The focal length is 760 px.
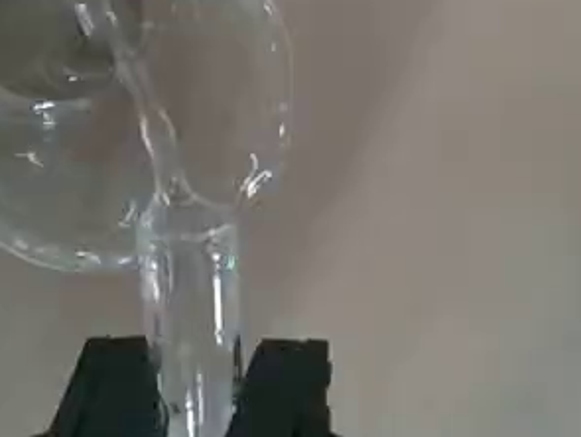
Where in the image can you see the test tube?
(192, 308)

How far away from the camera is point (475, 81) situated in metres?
0.308

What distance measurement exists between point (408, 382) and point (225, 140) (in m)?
0.168

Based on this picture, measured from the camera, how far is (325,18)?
269mm

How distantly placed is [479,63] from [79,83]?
0.159 metres

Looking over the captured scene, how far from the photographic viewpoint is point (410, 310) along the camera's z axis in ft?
1.141

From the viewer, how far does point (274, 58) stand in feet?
0.858

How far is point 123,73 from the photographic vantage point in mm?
238

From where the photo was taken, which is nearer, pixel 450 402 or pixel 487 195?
pixel 487 195

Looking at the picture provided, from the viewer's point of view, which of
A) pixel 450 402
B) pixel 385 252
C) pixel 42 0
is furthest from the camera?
pixel 450 402

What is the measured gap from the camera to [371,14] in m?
0.276

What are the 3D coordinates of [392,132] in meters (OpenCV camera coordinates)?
(0.040, -0.034, 0.302)

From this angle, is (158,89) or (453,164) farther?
(453,164)

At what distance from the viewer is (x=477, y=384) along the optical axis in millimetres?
387

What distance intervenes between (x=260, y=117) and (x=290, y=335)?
0.104 m

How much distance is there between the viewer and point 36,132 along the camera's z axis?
0.797ft

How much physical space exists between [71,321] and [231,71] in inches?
4.36

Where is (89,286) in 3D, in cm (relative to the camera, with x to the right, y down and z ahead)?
(-7.3, 2.4, 27.9)
